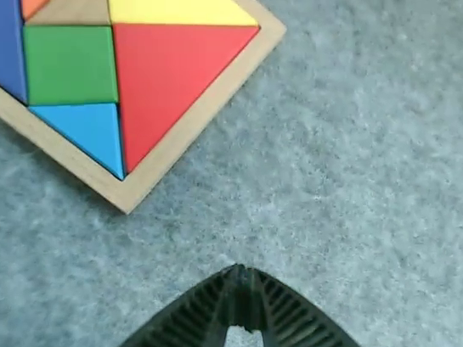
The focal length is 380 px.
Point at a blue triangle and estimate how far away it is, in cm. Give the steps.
Pixel: (89, 126)
Opposite edges: (75, 145), (107, 103)
Size in the image = √((107 - 75)² + (145 - 103)²) = 53 px
Physical size ≈ 2.2 cm
Distance from the camera = focal length × physical size / size in the image = 380 × 2.2 / 53 = 15.8 cm
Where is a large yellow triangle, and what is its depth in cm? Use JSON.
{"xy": [152, 14], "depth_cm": 17.5}
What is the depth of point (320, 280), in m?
0.188
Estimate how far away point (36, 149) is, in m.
0.163
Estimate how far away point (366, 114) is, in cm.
20.7
